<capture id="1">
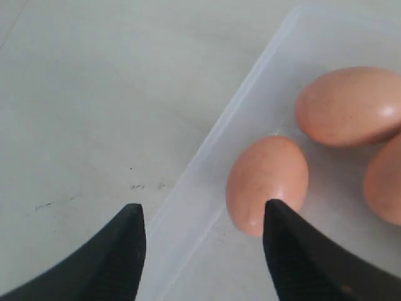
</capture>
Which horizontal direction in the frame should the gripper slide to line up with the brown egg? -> right
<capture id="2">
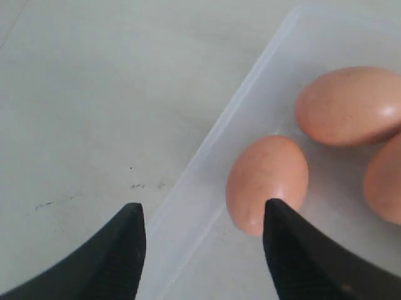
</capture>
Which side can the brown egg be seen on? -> right
